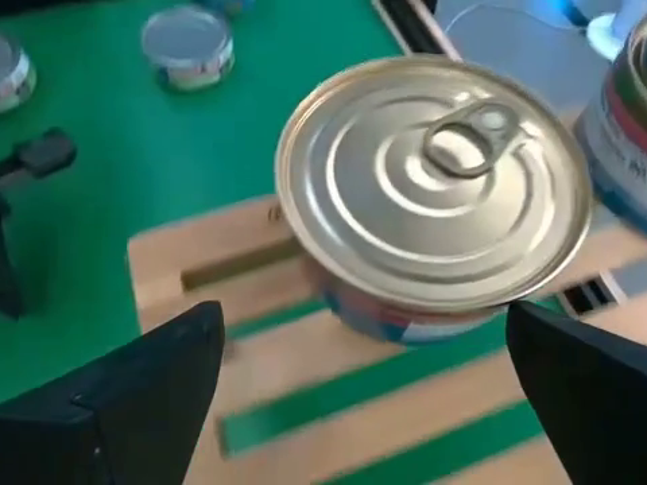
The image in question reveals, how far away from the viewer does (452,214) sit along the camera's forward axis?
0.121m

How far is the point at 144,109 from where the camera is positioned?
0.414 metres

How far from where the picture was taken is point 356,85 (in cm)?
13.7

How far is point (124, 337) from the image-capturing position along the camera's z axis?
313mm

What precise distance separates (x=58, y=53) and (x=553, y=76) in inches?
67.89

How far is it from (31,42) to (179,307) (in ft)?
1.526

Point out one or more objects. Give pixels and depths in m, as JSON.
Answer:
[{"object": "silver-lidded tin", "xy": [437, 175], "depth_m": 0.125}]

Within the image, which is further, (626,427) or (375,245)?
(375,245)

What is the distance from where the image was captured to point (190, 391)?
0.086 m

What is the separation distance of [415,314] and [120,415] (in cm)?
7.4

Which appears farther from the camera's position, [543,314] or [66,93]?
[66,93]

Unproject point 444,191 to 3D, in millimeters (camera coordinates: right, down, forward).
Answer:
(34, -14, 123)

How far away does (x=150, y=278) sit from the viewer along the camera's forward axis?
15.2cm

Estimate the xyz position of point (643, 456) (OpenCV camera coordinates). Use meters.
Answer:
(0.049, 0.033, 0.066)

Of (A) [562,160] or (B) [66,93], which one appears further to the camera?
(B) [66,93]

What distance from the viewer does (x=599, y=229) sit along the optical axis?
0.526 ft

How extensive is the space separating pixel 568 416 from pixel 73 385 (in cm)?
8.7

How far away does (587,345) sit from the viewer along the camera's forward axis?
0.078 metres
